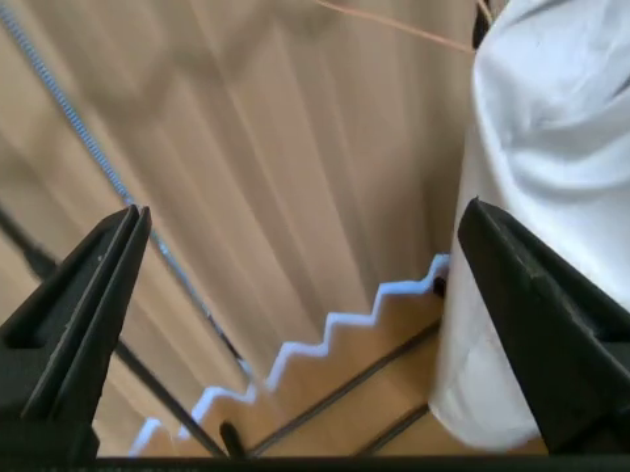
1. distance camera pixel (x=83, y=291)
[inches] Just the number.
4.4
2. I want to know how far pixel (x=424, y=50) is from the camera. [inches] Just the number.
36.7
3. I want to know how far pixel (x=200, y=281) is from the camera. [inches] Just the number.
36.5
